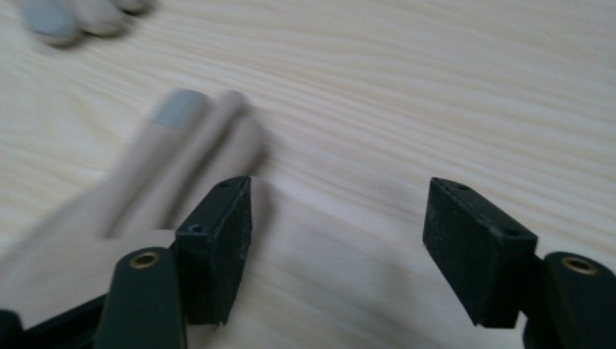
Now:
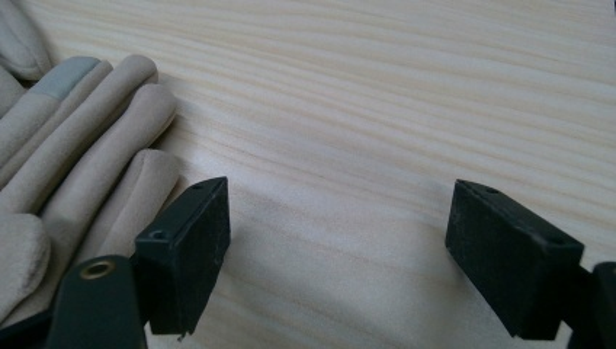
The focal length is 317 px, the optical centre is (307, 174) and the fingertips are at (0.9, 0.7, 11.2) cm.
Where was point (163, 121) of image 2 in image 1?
[256, 150]
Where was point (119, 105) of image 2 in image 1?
[221, 136]
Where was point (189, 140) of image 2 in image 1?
[277, 167]
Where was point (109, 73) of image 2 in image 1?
[211, 107]
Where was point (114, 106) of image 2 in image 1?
[218, 138]
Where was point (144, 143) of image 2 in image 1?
[243, 170]
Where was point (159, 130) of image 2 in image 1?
[253, 158]
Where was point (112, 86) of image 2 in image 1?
[215, 119]
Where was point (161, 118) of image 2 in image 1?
[256, 149]
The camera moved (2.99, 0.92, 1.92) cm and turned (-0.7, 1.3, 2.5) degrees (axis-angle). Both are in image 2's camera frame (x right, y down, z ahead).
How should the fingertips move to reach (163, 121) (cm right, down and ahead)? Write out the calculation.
Same point in image 1: (256, 150)
Lens distortion: small
Without the rotation = (256, 150) rotated by (0.7, -1.3, -2.5) degrees = (247, 148)
Parallax in x = 247 - 163 = 84 px
Pixels from centre = 247 - 307 = -60 px
Depth = (focal length * move right - pixels from centre * move ahead) / parallax = (317 * 2.99 - (-60) * 1.92) / 84 = (947.83 - (-115.2)) / 84 = 1063.03 / 84 = 12.7 cm
Right of the camera = (x - centre x) * depth / focal length = (163 - 307) * 12.7 / 317 = -5.8 cm
Down from the camera = (y - centre y) * depth / focal length = (121 - 174) * 12.7 / 317 = -2.1 cm
Offset = (right, down, depth) - fingertips = (-5.8, -2.1, 12.7) - (0.9, 0.7, 11.2) = (-6.7, -2.8, 1.5) cm
Between the fingers? no
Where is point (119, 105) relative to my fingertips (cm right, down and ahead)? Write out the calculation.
Same point in image 1: (221, 136)
Lens distortion: small
Without the rotation = (221, 136) rotated by (0.7, -1.3, -2.5) degrees = (211, 136)
Parallax in x = 211 - 119 = 92 px
Pixels from centre = 211 - 307 = -96 px
Depth = (focal length * move right - pixels from centre * move ahead) / parallax = (317 * 2.99 - (-96) * 1.92) / 92 = (947.83 - (-184.32)) / 92 = 1132.15 / 92 = 12.3 cm
Right of the camera = (x - centre x) * depth / focal length = (119 - 307) * 12.3 / 317 = -7.3 cm
Down from the camera = (y - centre y) * depth / focal length = (105 - 174) * 12.3 / 317 = -2.7 cm
Offset = (right, down, depth) - fingertips = (-7.3, -2.7, 12.3) - (0.9, 0.7, 11.2) = (-8.2, -3.4, 1.1) cm
Between the fingers? no
